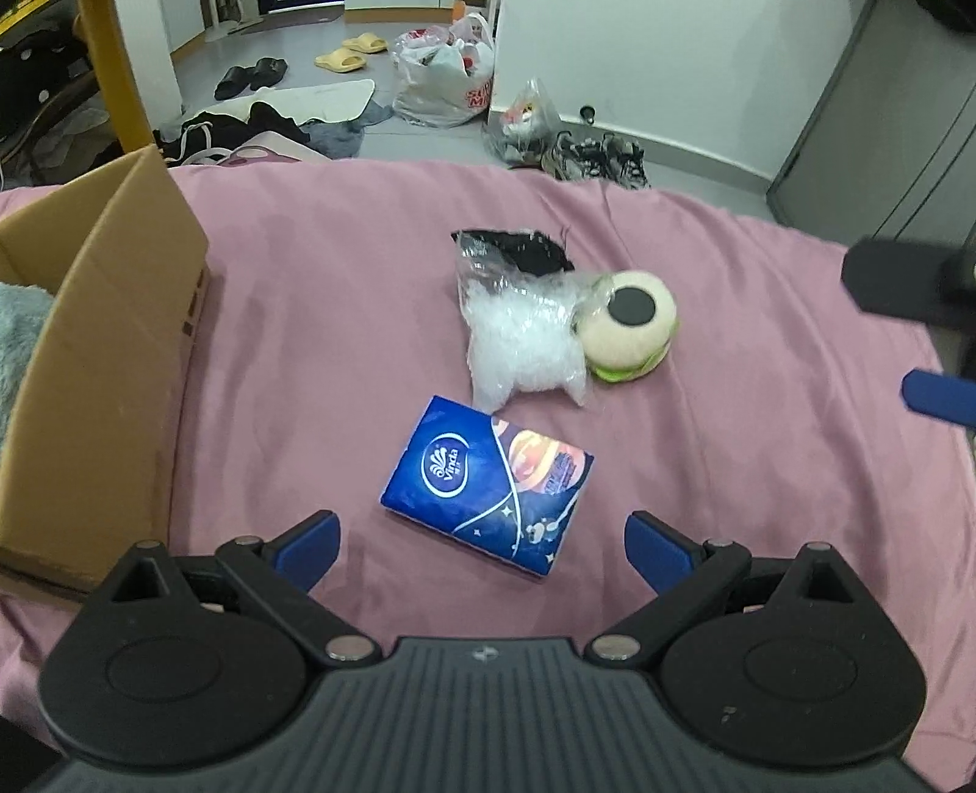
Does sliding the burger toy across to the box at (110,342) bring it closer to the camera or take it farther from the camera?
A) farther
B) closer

B) closer

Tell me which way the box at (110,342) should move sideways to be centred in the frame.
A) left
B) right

B) right

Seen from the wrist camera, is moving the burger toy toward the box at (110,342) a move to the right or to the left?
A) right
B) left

B) left

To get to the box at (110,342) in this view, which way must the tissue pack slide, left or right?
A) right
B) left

B) left

